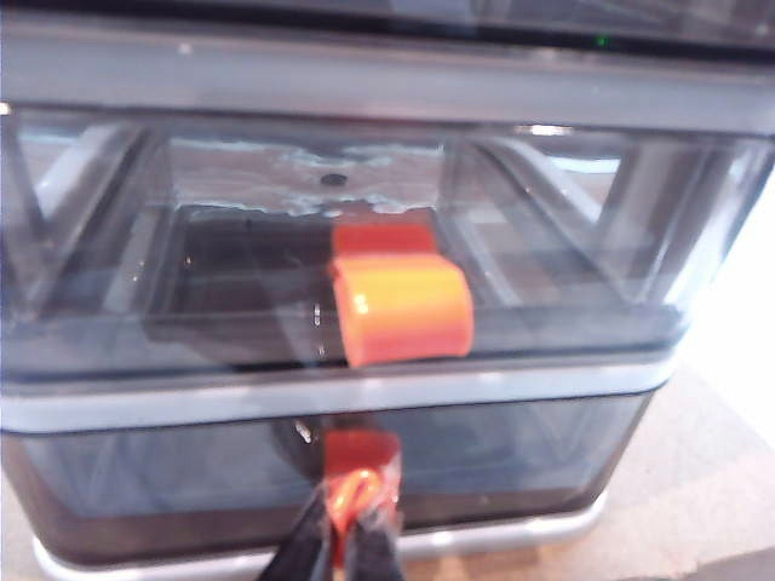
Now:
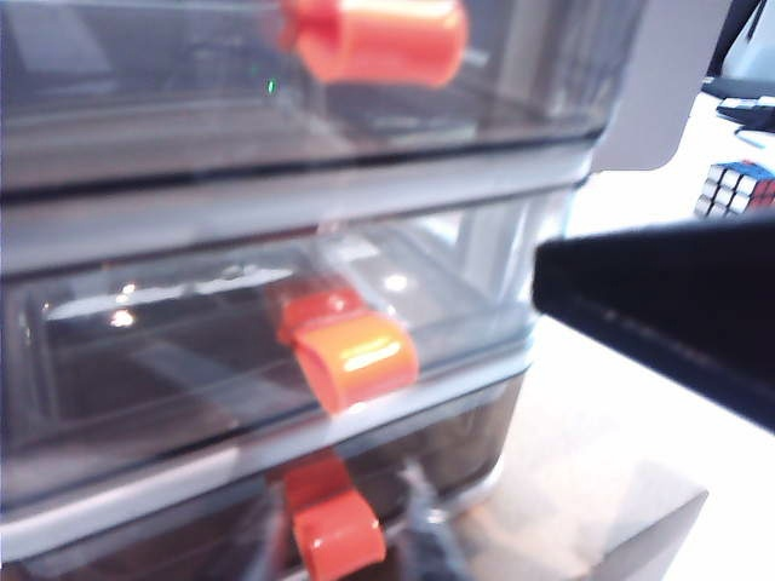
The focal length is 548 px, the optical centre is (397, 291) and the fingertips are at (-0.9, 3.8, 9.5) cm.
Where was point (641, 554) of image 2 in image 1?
[747, 576]
